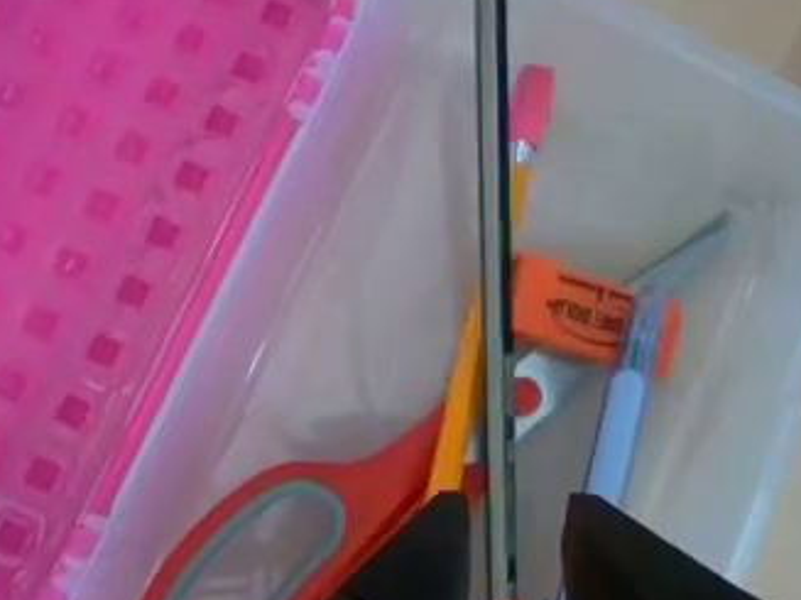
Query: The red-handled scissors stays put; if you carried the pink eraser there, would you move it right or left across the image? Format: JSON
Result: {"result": "left"}
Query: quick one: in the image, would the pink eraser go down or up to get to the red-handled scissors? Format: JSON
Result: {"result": "down"}
